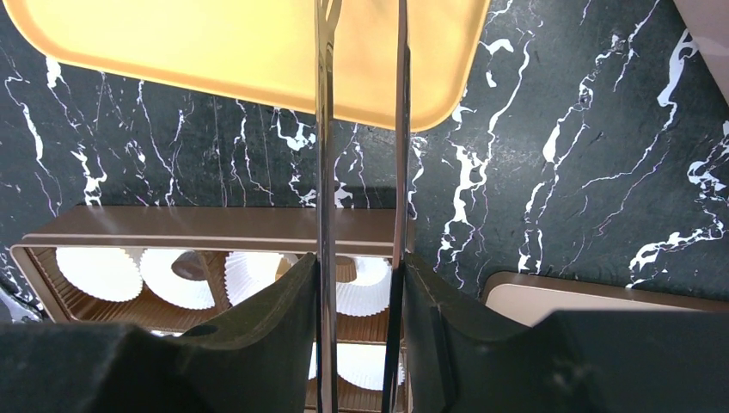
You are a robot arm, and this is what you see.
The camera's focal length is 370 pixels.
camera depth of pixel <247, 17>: 240 millimeters
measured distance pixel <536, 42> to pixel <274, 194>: 217 millimeters
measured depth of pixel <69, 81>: 281 millimeters
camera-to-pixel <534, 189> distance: 276 millimeters
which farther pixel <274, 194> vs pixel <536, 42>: Pixel <274, 194>
